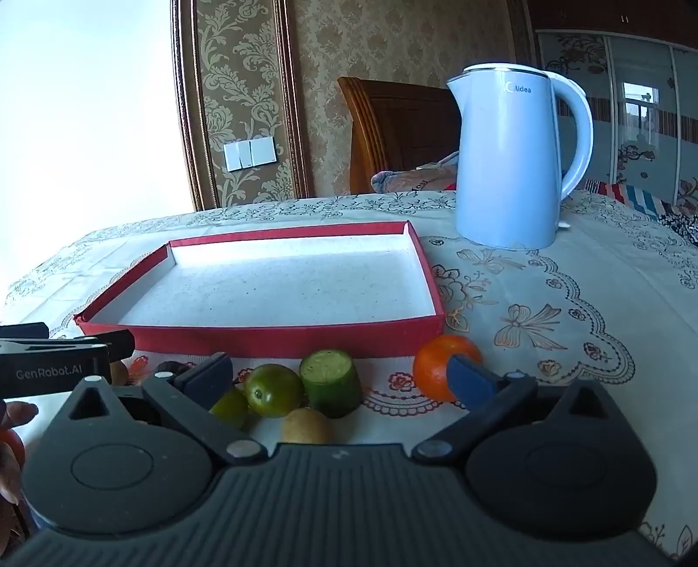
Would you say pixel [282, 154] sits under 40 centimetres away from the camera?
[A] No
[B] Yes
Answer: A
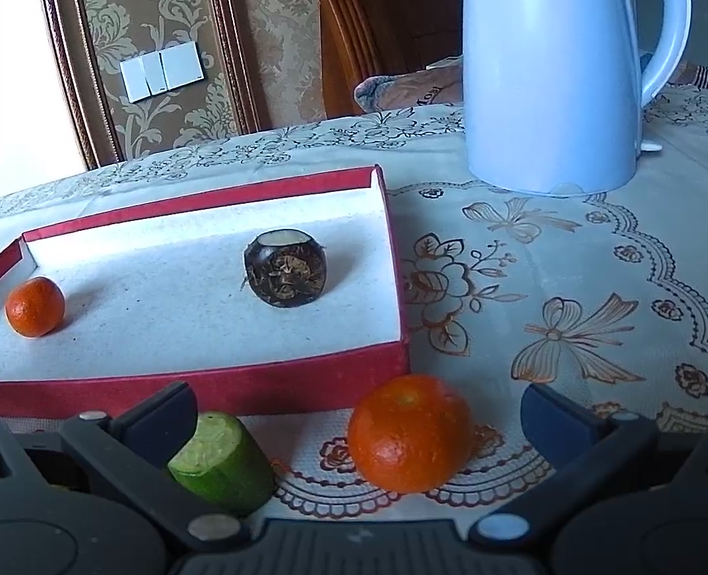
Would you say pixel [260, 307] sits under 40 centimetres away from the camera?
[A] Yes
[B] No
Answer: A
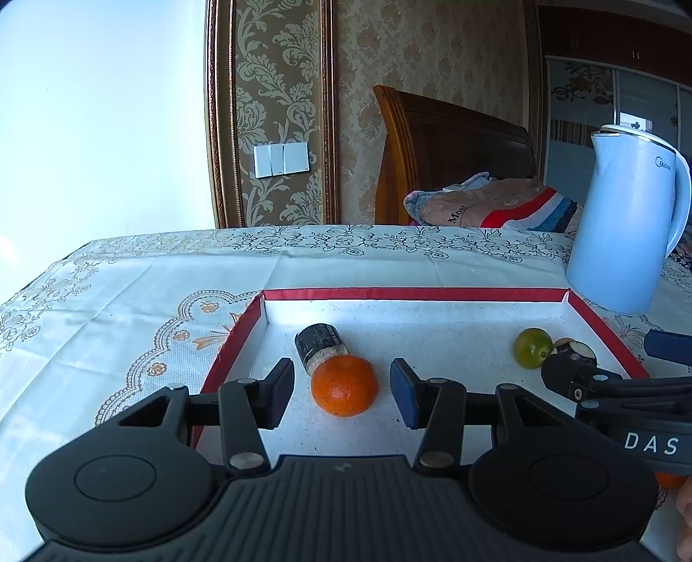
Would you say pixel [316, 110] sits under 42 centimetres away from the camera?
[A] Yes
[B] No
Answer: B
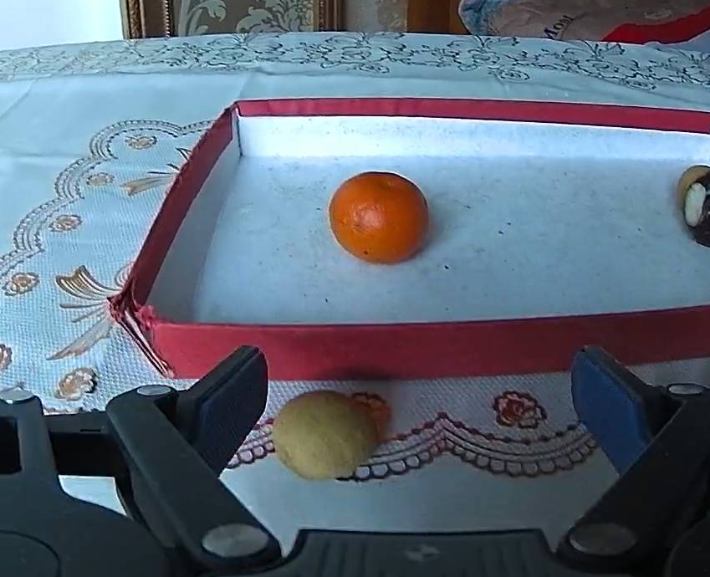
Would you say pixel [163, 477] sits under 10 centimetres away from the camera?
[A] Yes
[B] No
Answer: A
